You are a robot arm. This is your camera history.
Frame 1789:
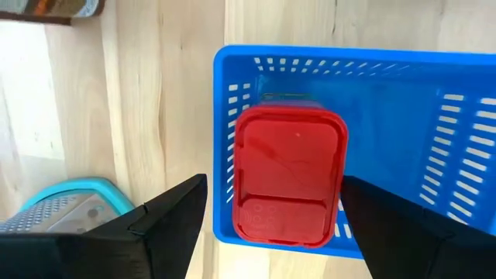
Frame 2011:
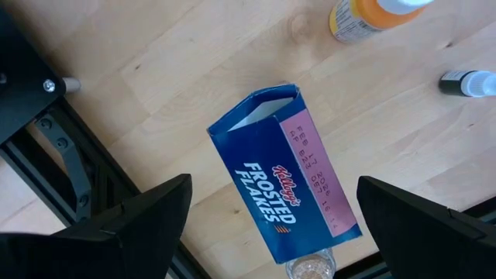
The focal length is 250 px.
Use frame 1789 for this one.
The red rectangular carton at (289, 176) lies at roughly 107 millimeters from the camera.
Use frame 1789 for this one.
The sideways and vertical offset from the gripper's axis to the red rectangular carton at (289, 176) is 7 millimeters to the right and 5 millimeters up.
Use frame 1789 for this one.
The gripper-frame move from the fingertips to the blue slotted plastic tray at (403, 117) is 97 millimeters to the right, 12 millimeters up and 72 millimeters forward.
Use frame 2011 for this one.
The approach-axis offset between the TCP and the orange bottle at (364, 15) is 48 millimeters.
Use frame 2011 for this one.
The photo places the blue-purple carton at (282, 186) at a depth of 101 millimeters.
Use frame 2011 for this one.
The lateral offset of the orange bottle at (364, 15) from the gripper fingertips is 49 millimeters to the right.
